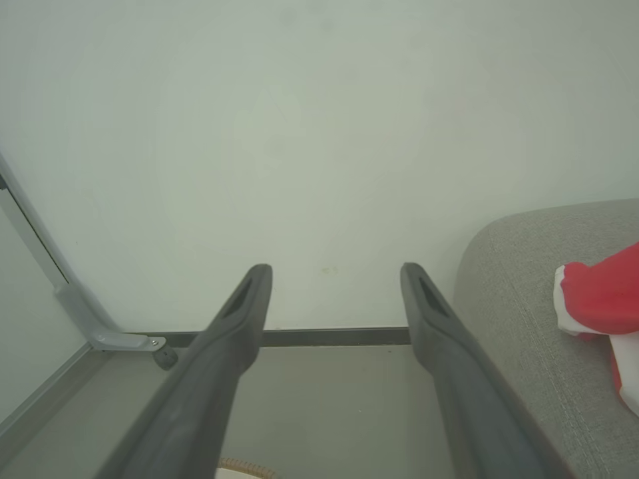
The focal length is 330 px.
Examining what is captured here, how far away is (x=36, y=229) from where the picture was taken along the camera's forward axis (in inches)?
29.65

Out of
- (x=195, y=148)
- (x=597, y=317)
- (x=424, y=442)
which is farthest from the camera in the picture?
(x=195, y=148)

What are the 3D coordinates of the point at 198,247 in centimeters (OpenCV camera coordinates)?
(-24.9, 1.8, 69.3)

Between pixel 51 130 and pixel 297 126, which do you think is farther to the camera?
pixel 51 130

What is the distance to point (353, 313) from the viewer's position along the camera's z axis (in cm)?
69.0

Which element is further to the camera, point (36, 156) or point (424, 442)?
point (36, 156)

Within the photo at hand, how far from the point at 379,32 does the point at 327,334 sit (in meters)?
0.58

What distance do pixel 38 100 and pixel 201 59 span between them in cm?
33.9

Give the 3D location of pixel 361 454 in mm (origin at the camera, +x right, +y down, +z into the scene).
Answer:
(70, 363, 507)

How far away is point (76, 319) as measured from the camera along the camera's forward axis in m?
0.80

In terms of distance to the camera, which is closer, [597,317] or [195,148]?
[597,317]

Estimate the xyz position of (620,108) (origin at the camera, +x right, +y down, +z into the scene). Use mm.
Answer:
(422, -187, 413)

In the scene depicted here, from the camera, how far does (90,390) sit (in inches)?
30.52

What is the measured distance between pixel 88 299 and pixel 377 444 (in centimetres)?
77.5

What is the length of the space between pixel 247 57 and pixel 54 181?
0.50 meters

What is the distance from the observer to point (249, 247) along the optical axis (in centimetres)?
66.6

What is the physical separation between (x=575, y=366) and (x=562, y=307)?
0.05m

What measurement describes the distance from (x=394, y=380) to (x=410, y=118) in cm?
48.5

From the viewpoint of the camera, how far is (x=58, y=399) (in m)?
0.74

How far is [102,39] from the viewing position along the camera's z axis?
0.54m

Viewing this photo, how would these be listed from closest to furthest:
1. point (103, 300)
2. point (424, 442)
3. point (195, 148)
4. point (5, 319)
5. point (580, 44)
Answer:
point (580, 44) < point (424, 442) < point (195, 148) < point (5, 319) < point (103, 300)

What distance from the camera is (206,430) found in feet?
0.21

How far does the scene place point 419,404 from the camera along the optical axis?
0.56 metres
